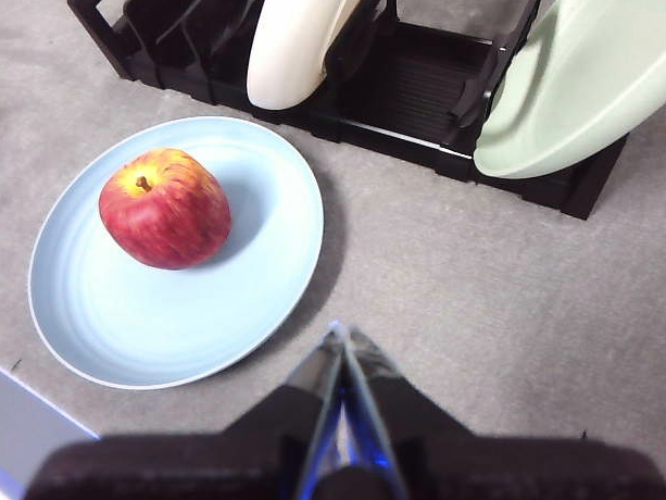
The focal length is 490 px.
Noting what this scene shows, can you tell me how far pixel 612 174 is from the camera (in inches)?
12.54

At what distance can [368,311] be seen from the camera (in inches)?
12.02

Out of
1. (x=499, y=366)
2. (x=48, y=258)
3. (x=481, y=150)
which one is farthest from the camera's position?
(x=48, y=258)

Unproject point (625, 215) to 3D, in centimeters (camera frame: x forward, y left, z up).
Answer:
(30.4, -18.3, 2.1)

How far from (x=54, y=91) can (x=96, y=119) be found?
2.50 inches

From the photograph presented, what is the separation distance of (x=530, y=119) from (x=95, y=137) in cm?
34.3

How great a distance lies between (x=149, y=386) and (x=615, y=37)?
0.329 meters

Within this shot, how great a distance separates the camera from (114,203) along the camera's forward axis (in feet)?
0.935

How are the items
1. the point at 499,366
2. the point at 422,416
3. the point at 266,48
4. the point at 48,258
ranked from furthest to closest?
the point at 48,258 → the point at 499,366 → the point at 266,48 → the point at 422,416

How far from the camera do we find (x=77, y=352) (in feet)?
0.996

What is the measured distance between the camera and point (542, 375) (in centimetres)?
27.0

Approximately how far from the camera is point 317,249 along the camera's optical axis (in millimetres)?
302

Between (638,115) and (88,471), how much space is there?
0.219 metres

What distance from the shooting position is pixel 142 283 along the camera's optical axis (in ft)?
1.102

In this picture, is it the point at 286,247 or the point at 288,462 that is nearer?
the point at 288,462

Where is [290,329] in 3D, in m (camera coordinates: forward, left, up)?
(0.309, 0.027, -0.050)

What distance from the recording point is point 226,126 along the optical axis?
366 mm

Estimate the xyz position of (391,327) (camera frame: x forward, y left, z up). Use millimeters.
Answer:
(298, -36, -47)

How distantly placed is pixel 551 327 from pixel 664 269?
77 millimetres

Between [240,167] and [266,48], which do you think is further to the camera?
[240,167]

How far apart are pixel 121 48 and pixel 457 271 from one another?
33.3cm

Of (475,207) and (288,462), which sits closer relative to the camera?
(288,462)

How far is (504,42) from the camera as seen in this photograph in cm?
36.5
